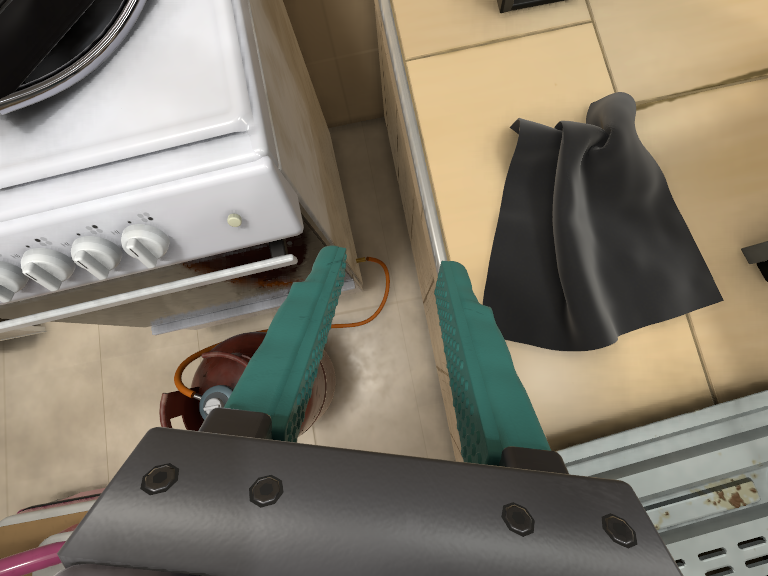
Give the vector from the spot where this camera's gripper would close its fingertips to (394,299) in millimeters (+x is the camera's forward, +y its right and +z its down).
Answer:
(1019, 30, 45)

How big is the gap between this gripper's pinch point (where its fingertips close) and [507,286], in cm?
14.1

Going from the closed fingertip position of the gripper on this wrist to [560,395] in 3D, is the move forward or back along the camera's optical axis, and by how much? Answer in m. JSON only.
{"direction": "forward", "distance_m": 0.096}

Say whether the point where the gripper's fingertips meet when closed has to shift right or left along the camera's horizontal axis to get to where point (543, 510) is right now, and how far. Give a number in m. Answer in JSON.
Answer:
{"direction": "right", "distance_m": 0.021}

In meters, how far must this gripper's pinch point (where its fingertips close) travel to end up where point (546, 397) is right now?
0.172

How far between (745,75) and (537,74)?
161 mm

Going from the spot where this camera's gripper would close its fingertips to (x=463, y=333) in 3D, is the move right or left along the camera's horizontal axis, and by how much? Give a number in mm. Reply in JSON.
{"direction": "right", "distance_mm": 21}

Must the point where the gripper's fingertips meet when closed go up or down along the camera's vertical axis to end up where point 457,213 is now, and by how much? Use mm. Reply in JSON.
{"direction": "up", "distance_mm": 50}

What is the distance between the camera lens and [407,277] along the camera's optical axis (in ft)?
3.921

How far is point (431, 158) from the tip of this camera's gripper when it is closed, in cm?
16.4

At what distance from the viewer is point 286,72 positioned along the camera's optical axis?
58.2cm

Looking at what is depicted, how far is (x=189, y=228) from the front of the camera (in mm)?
392

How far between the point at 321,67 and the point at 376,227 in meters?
0.480

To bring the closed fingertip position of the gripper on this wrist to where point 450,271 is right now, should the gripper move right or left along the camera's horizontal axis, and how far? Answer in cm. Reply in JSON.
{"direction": "right", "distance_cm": 2.4}

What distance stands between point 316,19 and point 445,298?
98.2 centimetres

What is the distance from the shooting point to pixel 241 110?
343 millimetres

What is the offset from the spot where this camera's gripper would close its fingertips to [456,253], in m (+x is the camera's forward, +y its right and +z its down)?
(0.116, 0.052, -0.019)

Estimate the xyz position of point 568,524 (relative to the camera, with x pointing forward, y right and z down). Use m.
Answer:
(0.054, 0.027, 0.035)

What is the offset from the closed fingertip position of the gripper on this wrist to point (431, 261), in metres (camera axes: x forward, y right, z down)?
(0.169, 0.040, -0.016)

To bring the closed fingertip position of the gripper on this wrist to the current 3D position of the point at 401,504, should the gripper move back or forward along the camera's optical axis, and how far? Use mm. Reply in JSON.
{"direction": "back", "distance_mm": 114}
